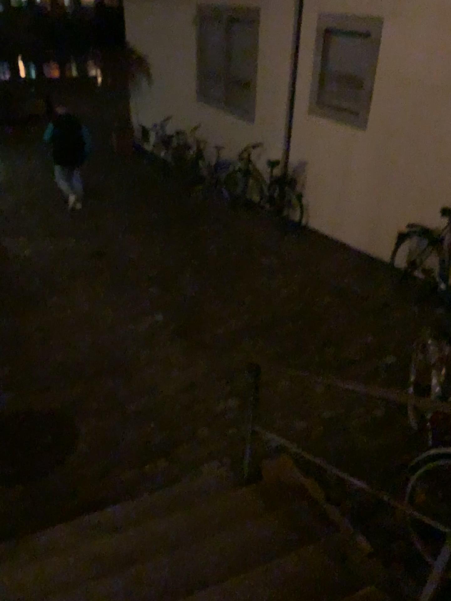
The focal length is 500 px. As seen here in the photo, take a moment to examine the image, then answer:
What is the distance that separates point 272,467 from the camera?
295cm

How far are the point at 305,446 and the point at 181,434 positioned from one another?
0.87 m

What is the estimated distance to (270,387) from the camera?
3.98 metres

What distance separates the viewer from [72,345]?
450cm

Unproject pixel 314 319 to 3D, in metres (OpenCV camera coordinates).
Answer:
(0.87, 0.24, 4.87)

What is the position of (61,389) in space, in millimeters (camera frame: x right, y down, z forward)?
(-1280, 750, 3953)

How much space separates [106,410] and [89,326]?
1.23 metres

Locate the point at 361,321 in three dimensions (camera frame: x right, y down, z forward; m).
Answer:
(1.30, 0.26, 4.79)

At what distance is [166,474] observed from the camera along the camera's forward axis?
3.18 meters

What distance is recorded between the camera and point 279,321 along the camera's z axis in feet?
15.9

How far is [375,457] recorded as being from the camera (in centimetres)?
331

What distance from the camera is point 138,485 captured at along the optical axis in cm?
309

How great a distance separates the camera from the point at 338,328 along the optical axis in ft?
15.4

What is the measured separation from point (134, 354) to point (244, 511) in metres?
2.09

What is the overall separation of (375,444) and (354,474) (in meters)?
0.30

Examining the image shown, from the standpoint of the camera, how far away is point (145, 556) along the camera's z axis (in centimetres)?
232

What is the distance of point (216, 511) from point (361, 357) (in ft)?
6.95

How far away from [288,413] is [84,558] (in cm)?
178
